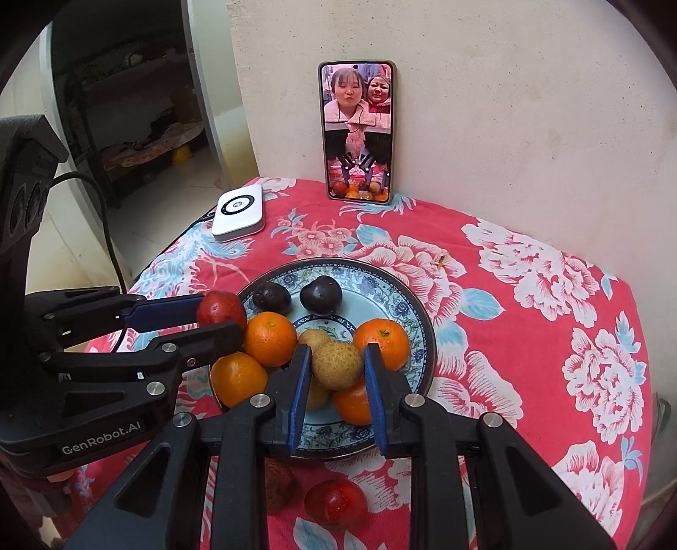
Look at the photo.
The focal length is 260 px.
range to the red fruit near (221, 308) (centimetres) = 13.8
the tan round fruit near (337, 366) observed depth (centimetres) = 11.0
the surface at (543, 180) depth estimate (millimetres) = 186
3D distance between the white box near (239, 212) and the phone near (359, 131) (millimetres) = 155
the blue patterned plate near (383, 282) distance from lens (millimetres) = 194
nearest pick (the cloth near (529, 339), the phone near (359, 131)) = cloth
